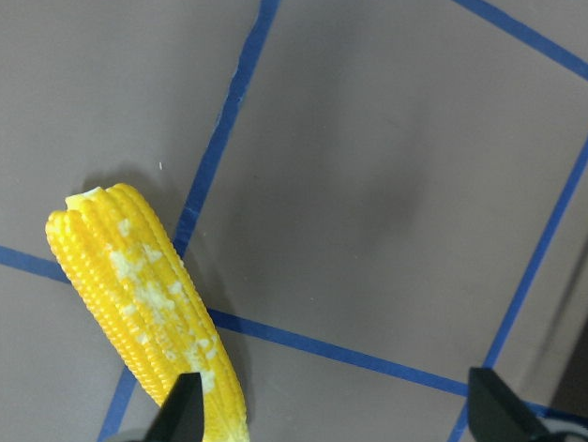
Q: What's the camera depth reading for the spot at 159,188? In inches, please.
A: 10.0
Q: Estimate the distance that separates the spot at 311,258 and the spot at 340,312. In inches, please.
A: 1.7
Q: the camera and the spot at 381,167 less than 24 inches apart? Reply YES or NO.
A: YES.
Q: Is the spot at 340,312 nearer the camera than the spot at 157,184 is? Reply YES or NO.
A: NO.
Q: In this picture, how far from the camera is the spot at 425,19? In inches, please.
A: 10.4
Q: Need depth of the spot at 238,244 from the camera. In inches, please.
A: 10.6
